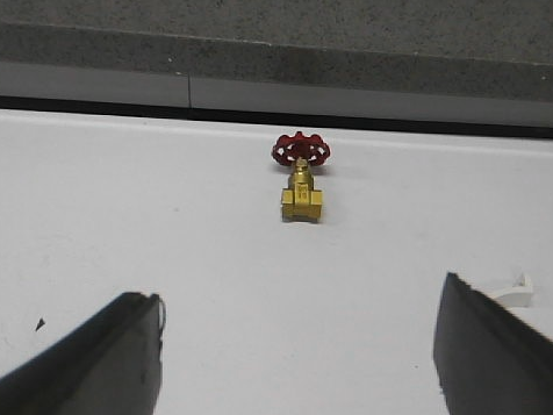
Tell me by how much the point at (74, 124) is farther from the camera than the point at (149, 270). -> 10.1 centimeters
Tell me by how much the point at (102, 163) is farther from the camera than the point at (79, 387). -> 43.9 centimeters
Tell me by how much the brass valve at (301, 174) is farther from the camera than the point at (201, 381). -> 9.8 centimeters
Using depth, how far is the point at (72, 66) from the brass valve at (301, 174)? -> 23.0 centimeters
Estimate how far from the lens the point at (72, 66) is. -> 52.3 centimeters
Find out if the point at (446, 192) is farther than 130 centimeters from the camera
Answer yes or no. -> no
